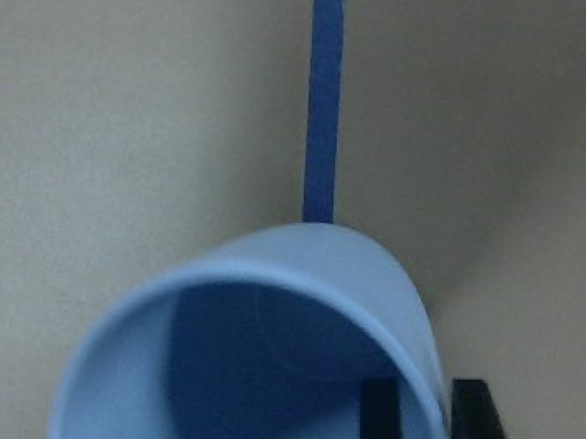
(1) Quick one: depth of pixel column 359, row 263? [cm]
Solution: 21.1 cm.
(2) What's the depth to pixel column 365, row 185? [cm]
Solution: 24.5 cm.
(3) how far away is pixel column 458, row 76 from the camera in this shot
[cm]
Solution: 23.3 cm.
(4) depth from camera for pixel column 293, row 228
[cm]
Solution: 23.9 cm.
